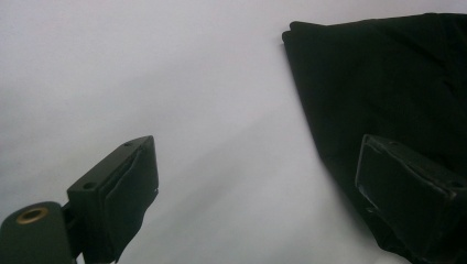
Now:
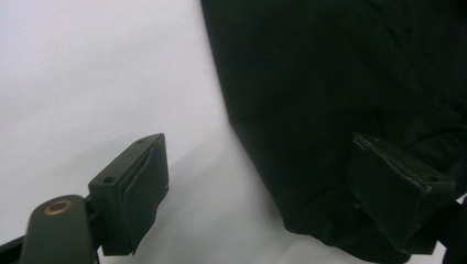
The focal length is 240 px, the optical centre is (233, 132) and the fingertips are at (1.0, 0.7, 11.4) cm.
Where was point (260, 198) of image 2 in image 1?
[352, 222]
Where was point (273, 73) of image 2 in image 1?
[349, 119]
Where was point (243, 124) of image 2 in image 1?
[335, 161]
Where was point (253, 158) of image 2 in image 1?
[348, 192]
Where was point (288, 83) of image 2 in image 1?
[361, 127]
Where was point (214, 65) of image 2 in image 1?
[303, 113]
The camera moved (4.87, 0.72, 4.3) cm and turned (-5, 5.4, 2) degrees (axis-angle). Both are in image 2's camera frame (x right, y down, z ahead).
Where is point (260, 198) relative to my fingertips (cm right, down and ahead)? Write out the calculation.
Same point in image 1: (352, 222)
Lens distortion: small
Corrected for the turn = (352, 222) rotated by (5, -5.4, -2) degrees = (325, 192)
Shift in x = 325 - 260 = 65 px
Pixels from centre = 325 - 233 = 92 px
Depth = (focal length * move right - pixels from centre * move ahead) / shift = (240 * 4.87 - 92 * 4.3) / 65 = (1168.8 - 395.6) / 65 = 773.2 / 65 = 11.9 cm
Right of the camera = (x - centre x) * depth / focal length = (260 - 233) * 11.9 / 240 = 1.3 cm
Down from the camera = (y - centre y) * depth / focal length = (198 - 132) * 11.9 / 240 = 3.3 cm
From the fingertips = (right, down, depth) - fingertips = (1.3, 3.3, 11.9) - (1.0, 0.7, 11.4) = (0.3, 2.6, 0.5) cm
Between the fingers? no
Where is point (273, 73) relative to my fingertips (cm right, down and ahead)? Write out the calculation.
Same point in image 1: (349, 119)
Lens distortion: small
Corrected for the turn = (349, 119) rotated by (5, -5.4, -2) degrees = (322, 95)
Shift in x = 322 - 273 = 49 px
Pixels from centre = 322 - 233 = 89 px
Depth = (focal length * move right - pixels from centre * move ahead) / shift = (240 * 4.87 - 89 * 4.3) / 49 = (1168.8 - 382.7) / 49 = 786.1 / 49 = 16.0 cm
Right of the camera = (x - centre x) * depth / focal length = (273 - 233) * 16.0 / 240 = 2.7 cm
Down from the camera = (y - centre y) * depth / focal length = (73 - 132) * 16.0 / 240 = -3.9 cm
From the fingertips = (right, down, depth) - fingertips = (2.7, -3.9, 16.0) - (1.0, 0.7, 11.4) = (1.7, -4.6, 4.6) cm
Between the fingers? no
